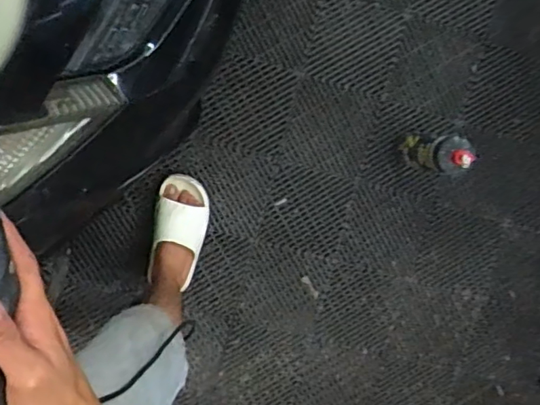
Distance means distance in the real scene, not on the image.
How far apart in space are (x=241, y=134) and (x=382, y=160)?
0.323 metres

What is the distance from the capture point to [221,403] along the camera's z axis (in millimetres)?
1274

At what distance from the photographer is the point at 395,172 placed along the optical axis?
3.942 ft

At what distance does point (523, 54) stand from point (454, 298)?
0.577 metres

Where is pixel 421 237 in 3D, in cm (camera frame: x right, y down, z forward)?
(35.3, 8.1, 123.1)

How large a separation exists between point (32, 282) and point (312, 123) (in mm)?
880

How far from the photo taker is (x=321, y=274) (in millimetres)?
1237

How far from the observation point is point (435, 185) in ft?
3.932

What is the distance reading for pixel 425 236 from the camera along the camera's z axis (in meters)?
1.230

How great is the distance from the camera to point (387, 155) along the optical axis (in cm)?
119.1

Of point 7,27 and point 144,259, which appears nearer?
point 7,27

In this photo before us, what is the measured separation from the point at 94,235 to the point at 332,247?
1.777 feet

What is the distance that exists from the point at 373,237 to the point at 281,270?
0.226 metres

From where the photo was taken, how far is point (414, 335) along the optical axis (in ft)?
4.124

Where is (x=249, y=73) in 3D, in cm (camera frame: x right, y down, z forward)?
(-4.5, -27.9, 114.7)

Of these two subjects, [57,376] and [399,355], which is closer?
[57,376]

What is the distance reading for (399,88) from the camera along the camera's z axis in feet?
3.877

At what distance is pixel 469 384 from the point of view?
1.257m

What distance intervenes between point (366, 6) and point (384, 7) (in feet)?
0.134

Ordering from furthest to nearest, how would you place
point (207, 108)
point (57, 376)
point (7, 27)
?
point (207, 108) → point (7, 27) → point (57, 376)

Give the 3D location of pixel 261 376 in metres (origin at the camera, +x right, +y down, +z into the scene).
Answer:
(-0.020, 0.417, 1.271)

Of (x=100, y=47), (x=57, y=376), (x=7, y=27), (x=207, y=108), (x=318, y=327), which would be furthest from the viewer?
(x=318, y=327)
